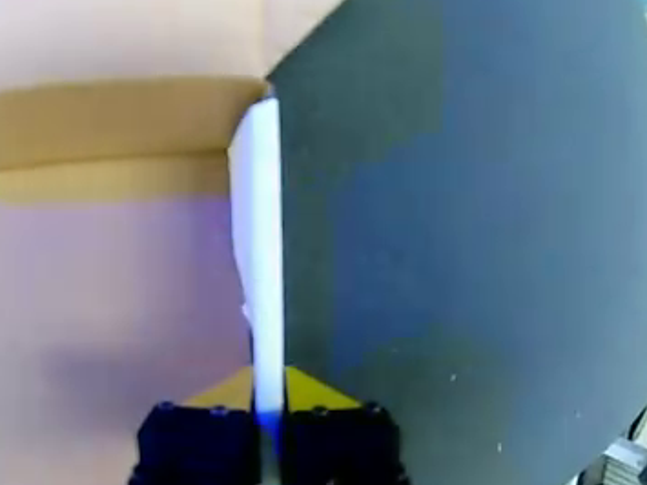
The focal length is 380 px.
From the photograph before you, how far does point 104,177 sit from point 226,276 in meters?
0.048

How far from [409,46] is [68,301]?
0.151 meters

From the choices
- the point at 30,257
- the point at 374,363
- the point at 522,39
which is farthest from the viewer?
the point at 522,39

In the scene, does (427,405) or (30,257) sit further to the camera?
(427,405)

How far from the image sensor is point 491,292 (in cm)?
14.7

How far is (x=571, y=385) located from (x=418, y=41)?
0.204m

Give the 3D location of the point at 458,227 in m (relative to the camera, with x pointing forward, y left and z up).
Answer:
(0.139, -0.052, 0.005)

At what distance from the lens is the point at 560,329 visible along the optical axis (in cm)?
17.1

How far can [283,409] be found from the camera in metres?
0.080

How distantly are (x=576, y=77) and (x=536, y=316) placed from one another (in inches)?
5.47

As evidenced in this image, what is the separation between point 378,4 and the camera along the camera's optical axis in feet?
0.410

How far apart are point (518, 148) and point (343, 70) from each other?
8.8 centimetres

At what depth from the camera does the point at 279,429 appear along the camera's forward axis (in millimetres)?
79

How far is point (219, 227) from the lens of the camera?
106mm

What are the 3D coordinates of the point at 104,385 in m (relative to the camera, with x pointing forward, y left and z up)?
(0.105, 0.070, -0.049)

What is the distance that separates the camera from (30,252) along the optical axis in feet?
0.317

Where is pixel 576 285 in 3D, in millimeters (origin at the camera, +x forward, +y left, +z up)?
(174, -139, -25)

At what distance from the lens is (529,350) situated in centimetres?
16.1

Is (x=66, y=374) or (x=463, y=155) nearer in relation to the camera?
(x=66, y=374)

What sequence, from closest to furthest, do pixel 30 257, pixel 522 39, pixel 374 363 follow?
pixel 30 257
pixel 374 363
pixel 522 39

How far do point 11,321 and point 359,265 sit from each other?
0.402 ft

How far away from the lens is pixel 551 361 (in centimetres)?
17.0

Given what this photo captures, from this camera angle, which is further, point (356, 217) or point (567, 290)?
point (567, 290)
